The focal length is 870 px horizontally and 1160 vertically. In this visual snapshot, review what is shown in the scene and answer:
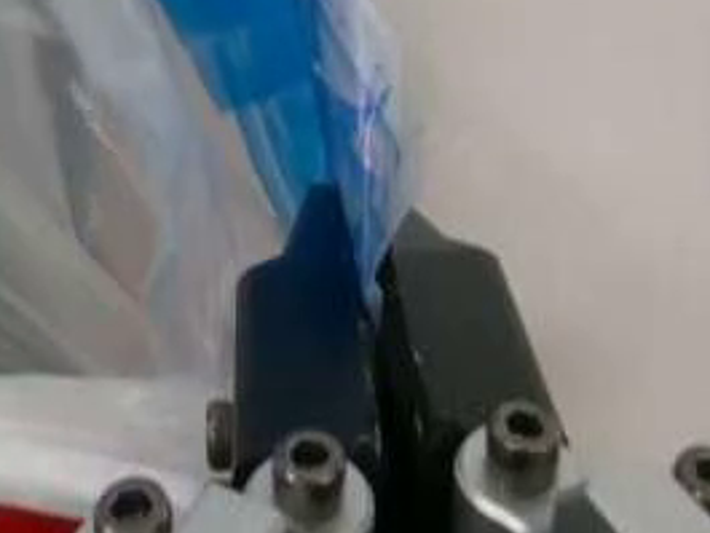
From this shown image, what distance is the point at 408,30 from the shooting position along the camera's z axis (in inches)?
11.40

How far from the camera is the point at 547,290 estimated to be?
311 millimetres

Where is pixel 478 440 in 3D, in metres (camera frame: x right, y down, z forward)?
(0.013, 0.014, 0.097)

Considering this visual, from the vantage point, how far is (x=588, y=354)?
1.033ft

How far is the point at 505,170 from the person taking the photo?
11.79 inches

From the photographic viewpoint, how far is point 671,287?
0.303 m

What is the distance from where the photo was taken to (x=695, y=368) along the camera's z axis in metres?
0.310

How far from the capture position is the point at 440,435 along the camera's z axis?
0.323 feet

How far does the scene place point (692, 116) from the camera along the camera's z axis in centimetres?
28.5

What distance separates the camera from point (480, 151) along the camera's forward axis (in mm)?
299
